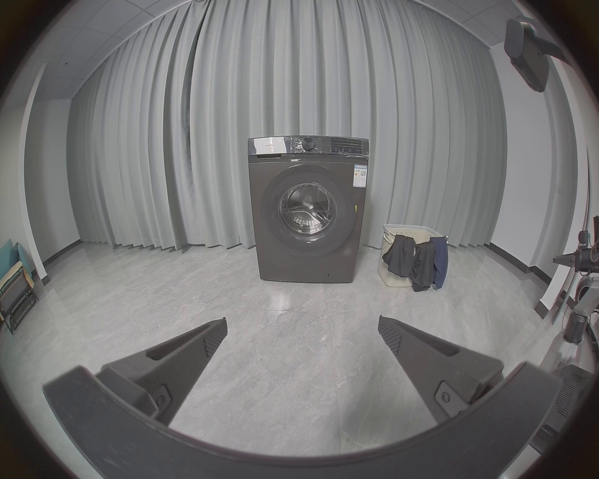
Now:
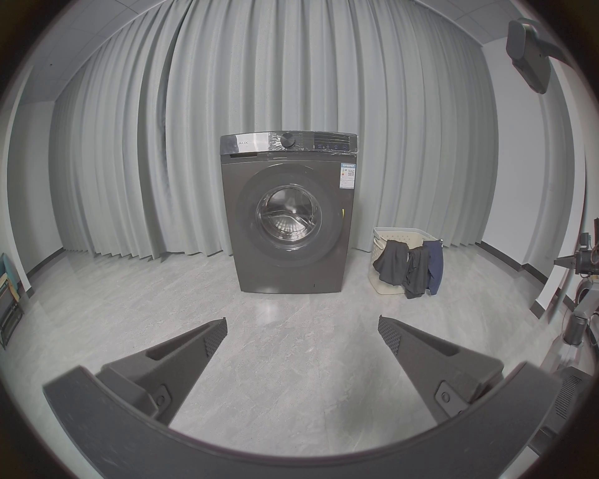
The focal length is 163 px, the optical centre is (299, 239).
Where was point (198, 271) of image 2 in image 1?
[219, 262]
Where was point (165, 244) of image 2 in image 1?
[187, 237]
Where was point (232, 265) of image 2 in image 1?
[252, 256]
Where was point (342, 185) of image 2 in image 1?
[355, 184]
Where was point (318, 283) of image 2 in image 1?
[331, 273]
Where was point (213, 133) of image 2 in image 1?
[236, 134]
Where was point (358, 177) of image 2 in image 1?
[370, 176]
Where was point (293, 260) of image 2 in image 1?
[309, 251]
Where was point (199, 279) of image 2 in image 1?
[220, 268]
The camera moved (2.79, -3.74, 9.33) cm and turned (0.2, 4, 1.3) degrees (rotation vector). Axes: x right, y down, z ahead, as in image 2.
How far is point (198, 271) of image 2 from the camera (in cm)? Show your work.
In image 1: (219, 262)
Lens distortion: too large to triangulate
Depth by eye ~ 109.0 cm
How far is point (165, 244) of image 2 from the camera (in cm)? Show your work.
In image 1: (187, 237)
Lens distortion: too large to triangulate
Depth by eye ~ 123.7 cm
